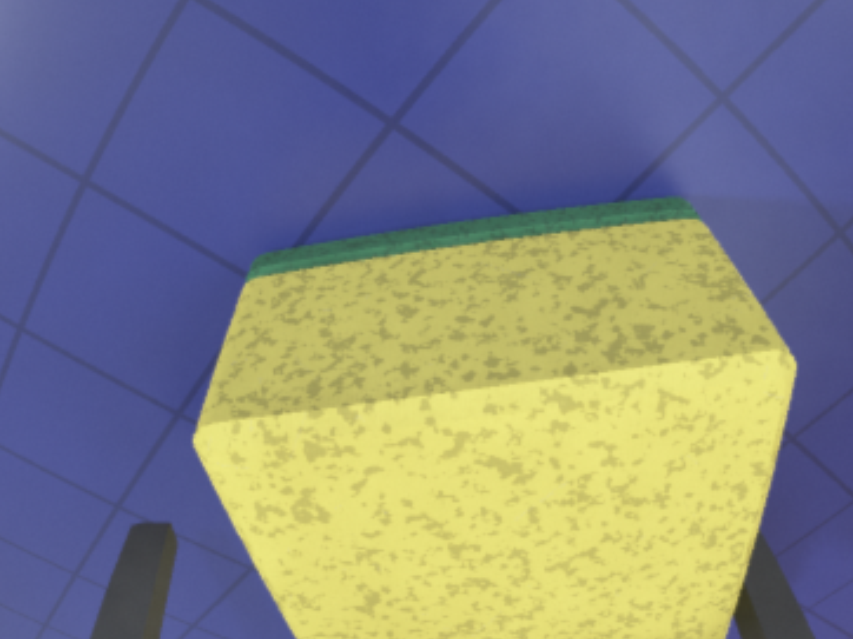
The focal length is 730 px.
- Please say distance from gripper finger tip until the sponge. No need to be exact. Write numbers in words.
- Five centimetres
